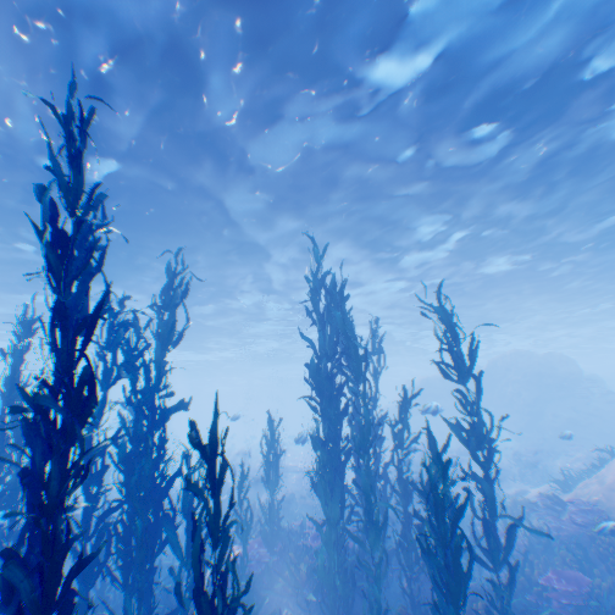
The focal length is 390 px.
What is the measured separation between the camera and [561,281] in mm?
24401

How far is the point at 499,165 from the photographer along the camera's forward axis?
13.1 m

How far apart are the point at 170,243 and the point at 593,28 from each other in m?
15.2

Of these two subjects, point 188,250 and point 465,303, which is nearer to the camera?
point 188,250

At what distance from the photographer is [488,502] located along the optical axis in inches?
265

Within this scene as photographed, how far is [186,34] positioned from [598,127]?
11384 millimetres

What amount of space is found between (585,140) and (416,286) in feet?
41.3

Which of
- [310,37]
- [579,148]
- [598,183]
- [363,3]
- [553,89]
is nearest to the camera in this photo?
[363,3]

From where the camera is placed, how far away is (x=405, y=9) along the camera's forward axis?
825 cm

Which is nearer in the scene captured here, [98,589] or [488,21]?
[488,21]

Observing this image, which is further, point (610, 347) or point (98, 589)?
point (610, 347)

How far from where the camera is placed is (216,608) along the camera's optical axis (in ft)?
13.1

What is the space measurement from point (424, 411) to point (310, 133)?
30.2ft

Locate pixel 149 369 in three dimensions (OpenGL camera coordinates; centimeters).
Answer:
(-323, -129, -795)

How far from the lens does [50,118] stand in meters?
10.5

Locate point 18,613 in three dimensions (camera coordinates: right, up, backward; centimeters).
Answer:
(-262, -278, -337)

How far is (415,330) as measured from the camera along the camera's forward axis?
116ft

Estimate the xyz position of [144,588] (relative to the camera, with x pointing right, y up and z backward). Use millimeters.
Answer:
(-2965, -5140, -6779)

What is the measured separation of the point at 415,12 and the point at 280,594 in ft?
42.0

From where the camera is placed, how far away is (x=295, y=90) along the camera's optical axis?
10.00 metres

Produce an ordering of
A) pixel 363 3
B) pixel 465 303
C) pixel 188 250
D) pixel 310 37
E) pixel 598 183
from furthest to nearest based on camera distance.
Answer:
pixel 465 303 → pixel 188 250 → pixel 598 183 → pixel 310 37 → pixel 363 3

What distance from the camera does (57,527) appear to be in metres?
3.68

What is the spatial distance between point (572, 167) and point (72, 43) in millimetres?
14647
